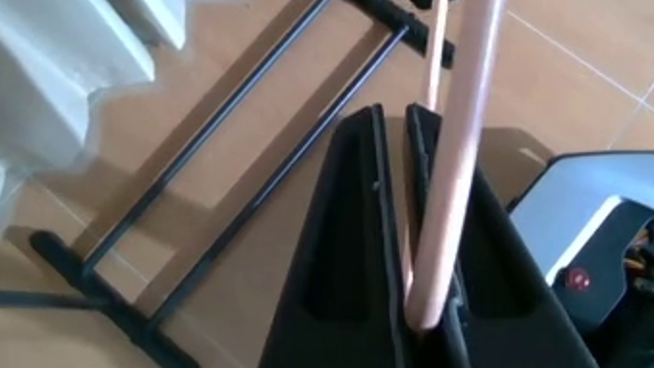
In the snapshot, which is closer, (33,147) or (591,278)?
(591,278)

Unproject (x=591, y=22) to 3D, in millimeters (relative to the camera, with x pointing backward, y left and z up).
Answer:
(-1194, -512, 315)

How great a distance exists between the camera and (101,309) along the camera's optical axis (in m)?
1.09

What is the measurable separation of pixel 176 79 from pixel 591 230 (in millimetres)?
804

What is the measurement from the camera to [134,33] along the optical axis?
111.9 centimetres

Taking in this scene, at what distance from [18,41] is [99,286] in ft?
1.46

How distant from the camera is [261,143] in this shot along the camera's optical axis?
1195 mm

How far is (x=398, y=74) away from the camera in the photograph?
3.937 ft

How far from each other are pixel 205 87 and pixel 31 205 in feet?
1.29

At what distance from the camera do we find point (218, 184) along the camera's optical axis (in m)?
1.18

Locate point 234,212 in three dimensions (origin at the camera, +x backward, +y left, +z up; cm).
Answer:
(-117.0, 17.0, -5.2)

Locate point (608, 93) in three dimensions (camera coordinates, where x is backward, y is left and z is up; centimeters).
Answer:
(-116.2, -52.9, 17.1)

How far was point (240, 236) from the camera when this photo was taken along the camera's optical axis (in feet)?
3.81

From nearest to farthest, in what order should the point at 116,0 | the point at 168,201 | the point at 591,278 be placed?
the point at 591,278 → the point at 116,0 → the point at 168,201

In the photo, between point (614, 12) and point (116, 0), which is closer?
point (116, 0)

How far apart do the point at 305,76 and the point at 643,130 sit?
639 mm

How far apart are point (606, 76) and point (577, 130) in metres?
0.12

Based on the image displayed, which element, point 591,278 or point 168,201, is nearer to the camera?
point 591,278

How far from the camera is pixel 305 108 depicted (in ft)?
3.94

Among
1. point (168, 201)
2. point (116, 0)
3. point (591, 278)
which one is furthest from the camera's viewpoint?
point (168, 201)

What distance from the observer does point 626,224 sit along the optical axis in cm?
86.1

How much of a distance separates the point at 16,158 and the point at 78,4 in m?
0.34

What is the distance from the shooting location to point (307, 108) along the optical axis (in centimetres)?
120.2
